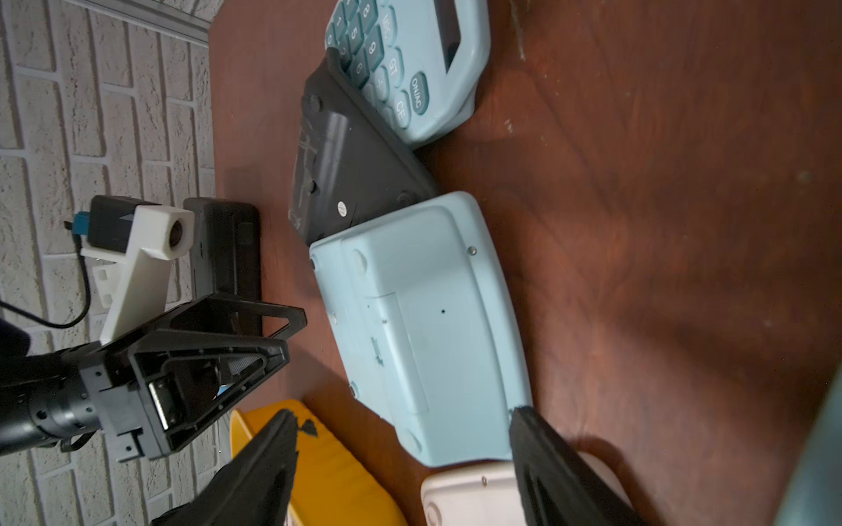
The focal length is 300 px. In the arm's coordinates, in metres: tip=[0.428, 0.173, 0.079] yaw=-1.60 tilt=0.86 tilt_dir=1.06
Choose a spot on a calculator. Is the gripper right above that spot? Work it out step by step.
Calculator: at (413, 48)
Going straight down, the gripper lands at: (489, 373)
Error right in the picture ≈ -0.046 m
Error up in the picture ≈ 0.142 m
Picture right, in the arm's axes = (cos(yaw), sin(yaw)) = (cos(-1.60), sin(-1.60)) = (-0.029, -1.000)
Picture up, in the arm's axes = (-sin(yaw), cos(yaw)) = (1.000, -0.029)
Move = error right × picture right + error up × picture up = -0.046 × (-0.029, -1.000) + 0.142 × (1.000, -0.029) = (0.143, 0.042) m
New position = tip + move = (0.428, 0.173) + (0.143, 0.042) = (0.571, 0.215) m
Length of the move = √(0.143² + 0.042²) = 0.149 m
Lined up (within 0.02 m)? 0.149 ≥ 0.02, so no
